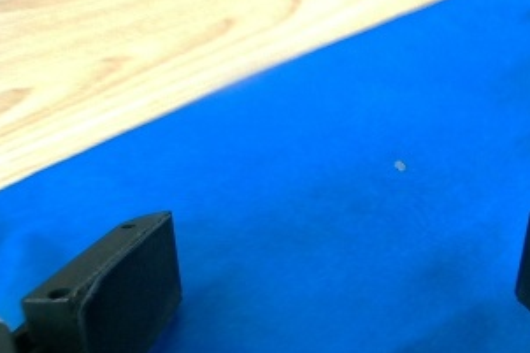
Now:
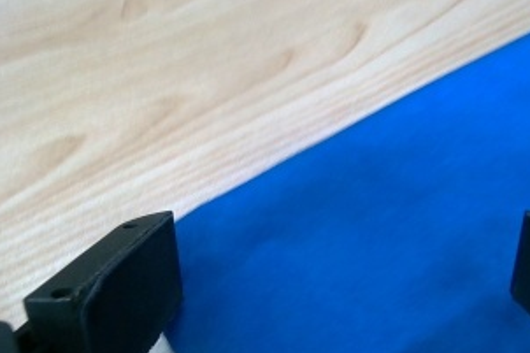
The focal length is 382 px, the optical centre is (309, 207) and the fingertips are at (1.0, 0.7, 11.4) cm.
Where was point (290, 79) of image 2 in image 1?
[227, 43]
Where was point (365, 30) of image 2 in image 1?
[300, 3]
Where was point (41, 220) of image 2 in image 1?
out of view
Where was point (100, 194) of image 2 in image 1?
[44, 137]
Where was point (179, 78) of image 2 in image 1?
[124, 40]
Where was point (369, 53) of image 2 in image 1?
[301, 22]
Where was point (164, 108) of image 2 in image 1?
[108, 65]
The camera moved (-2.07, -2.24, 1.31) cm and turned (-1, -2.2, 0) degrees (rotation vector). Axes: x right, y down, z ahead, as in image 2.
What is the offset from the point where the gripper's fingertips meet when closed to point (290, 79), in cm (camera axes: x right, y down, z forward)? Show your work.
In image 1: (227, 43)
Lens distortion: small
Corrected for the turn = (227, 43) rotated by (1, 2.2, 0) degrees = (242, 36)
Parallax in x = 242 - 290 = -48 px
Pixels from centre = 242 - 309 = -67 px
Depth = (focal length × move right - pixels from centre × move ahead) / parallax = (382 × (-2.07) - (-67) × 1.31) / (-48) = (-790.74 - (-87.77)) / (-48) = -702.97 / (-48) = 14.6 cm
Right of the camera = (x - centre x) × depth / focal length = (290 - 309) × 14.6 / 382 = -0.7 cm
Down from the camera = (y - centre y) × depth / focal length = (79 - 207) × 14.6 / 382 = -4.9 cm
Offset = (right, down, depth) - fingertips = (-0.7, -4.9, 14.6) - (1.0, 0.7, 11.4) = (-1.7, -5.6, 3.2) cm
Between the fingers? no
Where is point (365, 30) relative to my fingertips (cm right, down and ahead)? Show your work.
In image 1: (300, 3)
Lens distortion: small
Corrected for the turn = (300, 3) rotated by (1, 2.2, 0) degrees = (315, -6)
Parallax in x = 315 - 365 = -50 px
Pixels from centre = 315 - 309 = 6 px
Depth = (focal length × move right - pixels from centre × move ahead) / parallax = (382 × (-2.07) - 6 × 1.31) / (-50) = (-790.74 - 7.86) / (-50) = -798.6 / (-50) = 16.0 cm
Right of the camera = (x - centre x) × depth / focal length = (365 - 309) × 16.0 / 382 = 2.3 cm
Down from the camera = (y - centre y) × depth / focal length = (30 - 207) × 16.0 / 382 = -7.4 cm
Offset = (right, down, depth) - fingertips = (2.3, -7.4, 16.0) - (1.0, 0.7, 11.4) = (1.3, -8.1, 4.6) cm
Between the fingers? no
